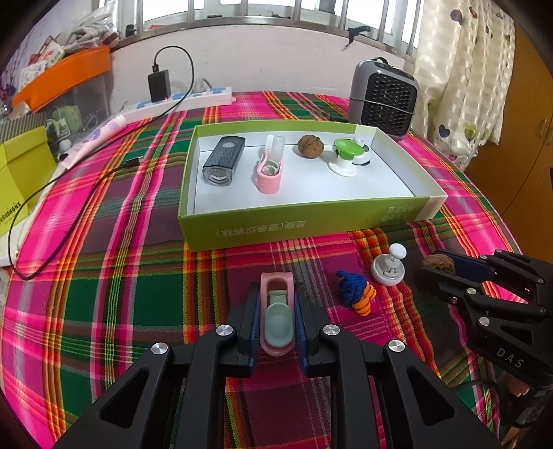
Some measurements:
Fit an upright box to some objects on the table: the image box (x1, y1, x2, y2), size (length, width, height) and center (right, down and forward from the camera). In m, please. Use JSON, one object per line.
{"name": "blue and orange rope", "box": [336, 270, 376, 316], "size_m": [0.030, 0.018, 0.017], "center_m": [0.049, 0.043, 0.122]}

